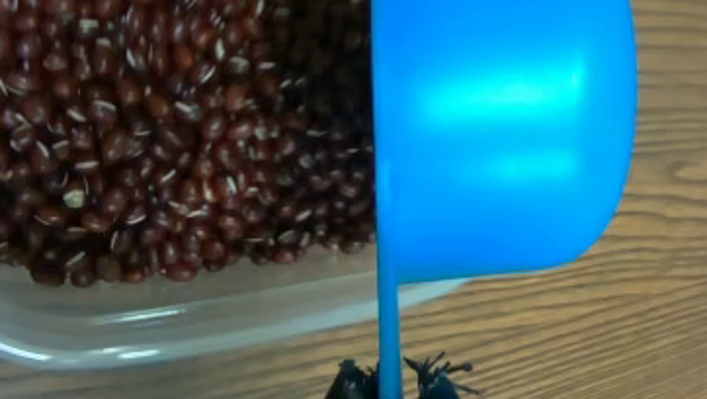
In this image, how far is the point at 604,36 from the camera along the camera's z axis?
0.327ft

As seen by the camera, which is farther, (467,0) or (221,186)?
(221,186)

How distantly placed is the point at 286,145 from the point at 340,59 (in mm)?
33

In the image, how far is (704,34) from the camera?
0.327 meters

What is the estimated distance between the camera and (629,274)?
324 mm

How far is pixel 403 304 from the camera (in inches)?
10.38

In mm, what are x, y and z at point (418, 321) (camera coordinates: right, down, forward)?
(29, 52, 273)

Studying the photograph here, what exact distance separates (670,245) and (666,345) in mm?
57

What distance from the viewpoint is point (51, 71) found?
15.0 centimetres

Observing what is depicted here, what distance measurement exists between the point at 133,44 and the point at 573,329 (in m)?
0.246

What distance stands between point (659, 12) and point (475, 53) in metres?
0.264

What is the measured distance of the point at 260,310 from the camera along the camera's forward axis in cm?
24.2

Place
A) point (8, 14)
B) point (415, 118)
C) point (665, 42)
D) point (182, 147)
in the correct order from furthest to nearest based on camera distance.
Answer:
point (665, 42) > point (182, 147) > point (8, 14) > point (415, 118)

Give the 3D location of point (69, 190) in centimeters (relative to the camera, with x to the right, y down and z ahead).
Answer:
(-6.5, -0.2, 15.2)

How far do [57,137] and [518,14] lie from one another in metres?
0.110

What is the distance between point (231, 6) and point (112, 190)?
0.058 metres

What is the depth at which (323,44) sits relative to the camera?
190 millimetres

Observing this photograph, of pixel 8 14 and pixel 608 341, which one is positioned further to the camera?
pixel 608 341

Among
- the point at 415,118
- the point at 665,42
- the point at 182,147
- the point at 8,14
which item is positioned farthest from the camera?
the point at 665,42

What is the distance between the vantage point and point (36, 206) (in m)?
0.151

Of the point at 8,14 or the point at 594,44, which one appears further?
the point at 8,14

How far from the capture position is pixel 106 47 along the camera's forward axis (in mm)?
157

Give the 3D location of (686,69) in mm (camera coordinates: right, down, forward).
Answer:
(180, -70, 324)
